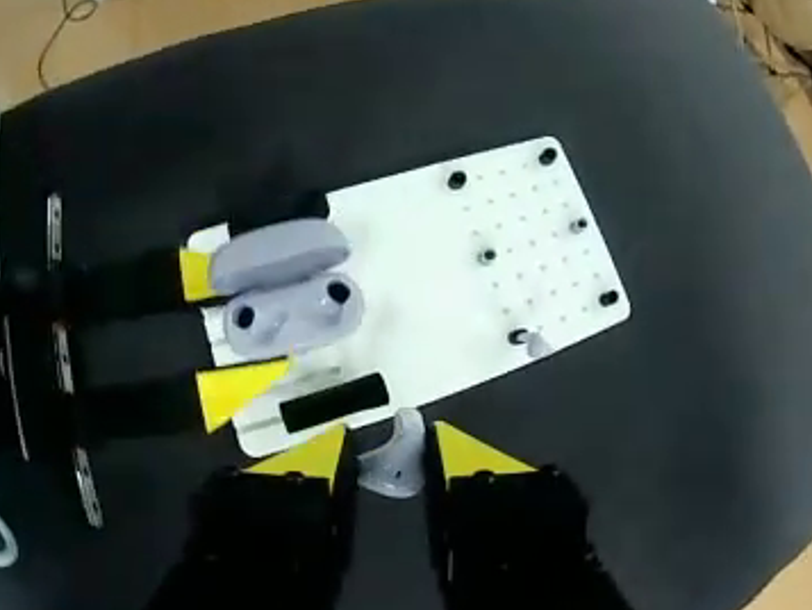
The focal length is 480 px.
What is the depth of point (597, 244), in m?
0.354
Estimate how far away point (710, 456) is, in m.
0.320
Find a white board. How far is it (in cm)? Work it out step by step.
Position in the image: (442, 310)
Endpoints: (367, 183), (443, 397)
Size in pixels = sqrt((443 - 367)^2 + (397 - 183)^2) = 227 px
Physical size ≈ 16.0 cm
Depth = focal length * physical size / size in pixels = 480 * 16.0 / 227 = 33.8 cm
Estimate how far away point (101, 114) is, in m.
0.344
